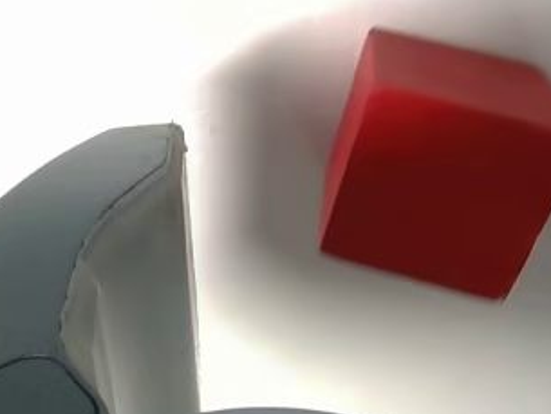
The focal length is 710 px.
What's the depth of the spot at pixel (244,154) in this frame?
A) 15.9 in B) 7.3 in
B) 7.3 in
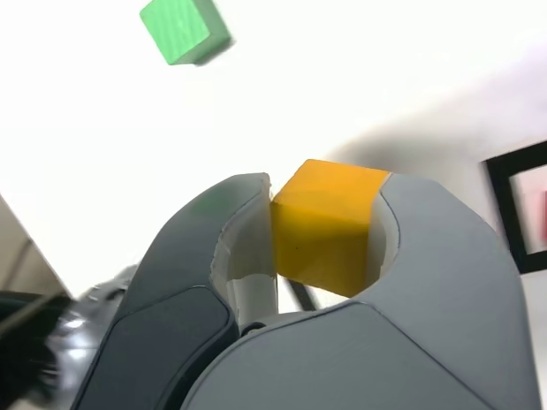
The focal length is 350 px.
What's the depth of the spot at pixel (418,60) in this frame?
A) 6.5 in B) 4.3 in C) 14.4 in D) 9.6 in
D) 9.6 in
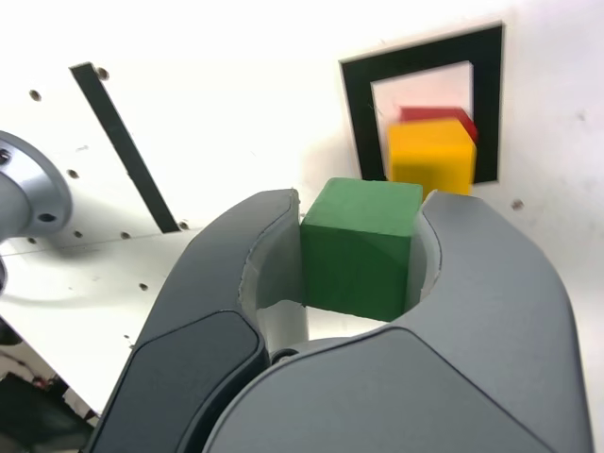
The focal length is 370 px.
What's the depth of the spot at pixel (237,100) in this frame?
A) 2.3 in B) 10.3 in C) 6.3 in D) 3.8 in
B) 10.3 in
